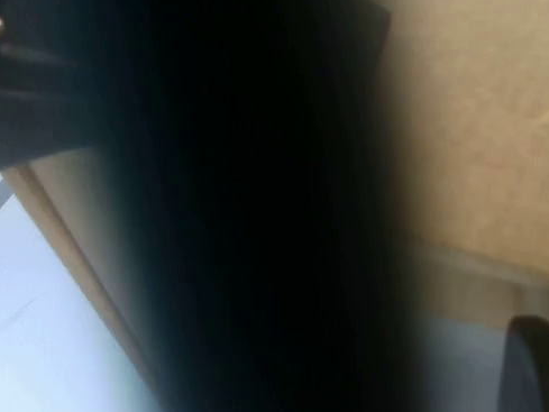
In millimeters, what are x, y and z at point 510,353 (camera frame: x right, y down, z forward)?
(39, 25, 112)

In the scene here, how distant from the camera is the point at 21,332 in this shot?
0.566 metres

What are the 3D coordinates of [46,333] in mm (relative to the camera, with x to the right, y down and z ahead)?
(-185, 105, 557)

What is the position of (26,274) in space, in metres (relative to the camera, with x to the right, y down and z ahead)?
(-0.225, 0.063, 0.625)

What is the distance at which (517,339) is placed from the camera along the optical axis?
10.7cm

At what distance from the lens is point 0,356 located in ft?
1.812

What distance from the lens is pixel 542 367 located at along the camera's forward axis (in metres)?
0.094

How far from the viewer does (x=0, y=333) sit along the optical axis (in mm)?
572

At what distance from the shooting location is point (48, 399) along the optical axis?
0.503 m

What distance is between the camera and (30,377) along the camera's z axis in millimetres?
525

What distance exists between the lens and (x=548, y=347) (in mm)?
99

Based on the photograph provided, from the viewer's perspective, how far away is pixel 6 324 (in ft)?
1.900
